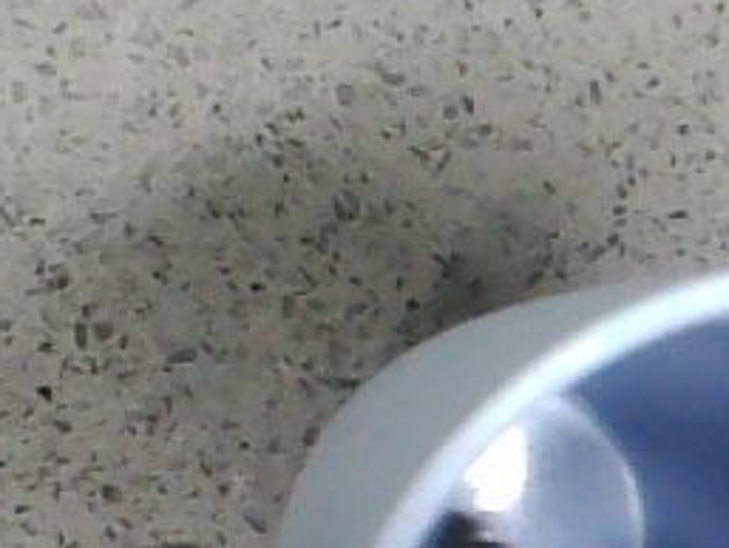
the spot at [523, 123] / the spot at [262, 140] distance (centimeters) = 3.9
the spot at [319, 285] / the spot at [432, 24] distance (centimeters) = 4.3
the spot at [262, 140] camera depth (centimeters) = 20.2
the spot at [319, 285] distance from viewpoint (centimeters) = 20.1
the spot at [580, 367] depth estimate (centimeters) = 11.4
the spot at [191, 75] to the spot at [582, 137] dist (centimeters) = 5.9
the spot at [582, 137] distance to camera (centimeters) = 21.1
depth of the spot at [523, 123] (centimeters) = 20.9
